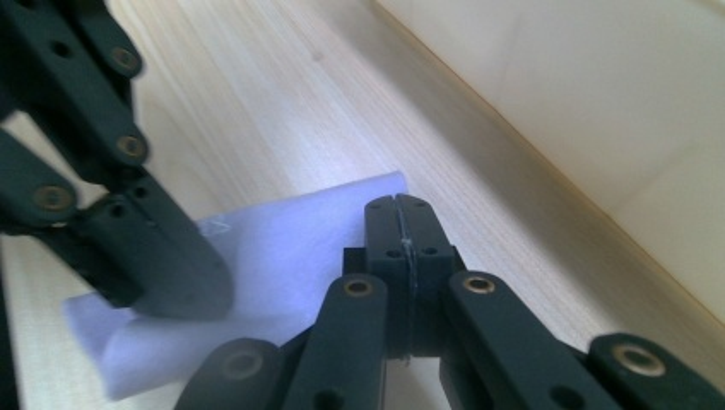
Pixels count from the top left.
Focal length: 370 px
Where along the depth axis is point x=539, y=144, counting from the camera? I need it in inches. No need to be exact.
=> Roughly 5 inches.
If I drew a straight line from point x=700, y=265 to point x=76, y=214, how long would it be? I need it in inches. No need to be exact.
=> My estimate is 6 inches.
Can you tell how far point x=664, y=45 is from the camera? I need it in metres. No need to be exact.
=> Around 0.08 metres.
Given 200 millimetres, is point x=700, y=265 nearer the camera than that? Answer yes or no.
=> Yes.
